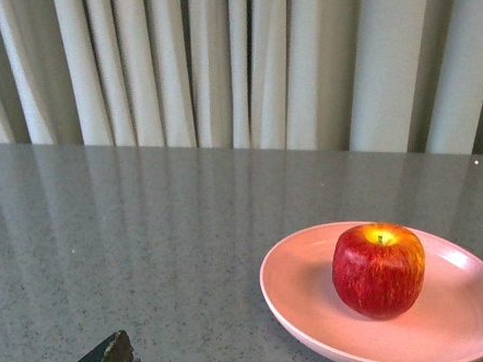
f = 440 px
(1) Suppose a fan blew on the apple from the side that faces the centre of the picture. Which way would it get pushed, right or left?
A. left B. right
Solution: B.
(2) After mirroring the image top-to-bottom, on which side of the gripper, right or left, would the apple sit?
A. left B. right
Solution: B.
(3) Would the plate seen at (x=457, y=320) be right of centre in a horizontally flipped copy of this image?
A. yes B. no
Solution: B.
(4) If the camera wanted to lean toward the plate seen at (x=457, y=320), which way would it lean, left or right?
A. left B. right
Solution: B.
